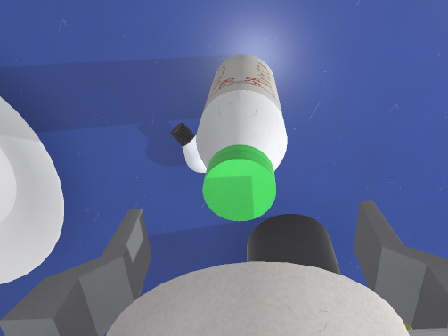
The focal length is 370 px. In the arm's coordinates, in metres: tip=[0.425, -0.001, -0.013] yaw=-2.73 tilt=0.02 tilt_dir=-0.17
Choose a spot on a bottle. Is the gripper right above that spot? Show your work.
Bottle: pixel (241, 139)
Going straight down, the gripper lands at: (251, 195)
Offset right in the image ≈ -0.004 m
Offset up in the image ≈ 0.017 m
Image right, in the arm's axes = (cos(yaw), sin(yaw)) = (cos(-2.73), sin(-2.73)) = (-0.916, -0.400)
Image up, in the arm's axes = (-sin(yaw), cos(yaw)) = (0.400, -0.916)
Move = offset right · image right + offset up · image up = -0.004 · (-0.916, -0.400) + 0.017 · (0.400, -0.916) = (0.010, -0.014) m
Target = tip + move = (0.425, -0.001) + (0.010, -0.014) = (0.435, -0.015) m
Length of the move = √(0.010² + (-0.014)²) = 0.017 m
Lined up (within 0.02 m)? 0.017 < 0.02, so yes
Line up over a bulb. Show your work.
Bulb: pixel (189, 147)
Going straight down, the gripper lands at: (251, 195)
Offset right in the image ≈ -0.049 m
Offset up in the image ≈ -0.040 m, after correcting for the viewing angle (in raw pixels, the point is above the landing spot)
Image right, in the arm's axes = (cos(yaw), sin(yaw)) = (cos(-2.73), sin(-2.73)) = (-0.916, -0.400)
Image up, in the arm's axes = (-sin(yaw), cos(yaw)) = (0.400, -0.916)
Move = offset right · image right + offset up · image up = -0.049 · (-0.916, -0.400) + (-0.040) · (0.400, -0.916) = (0.029, 0.056) m
Target = tip + move = (0.425, -0.001) + (0.029, 0.056) = (0.454, 0.055) m
Length of the move = √(0.029² + 0.056²) = 0.063 m
Already lined up (within 0.02 m)? 0.063 ≥ 0.02, so no
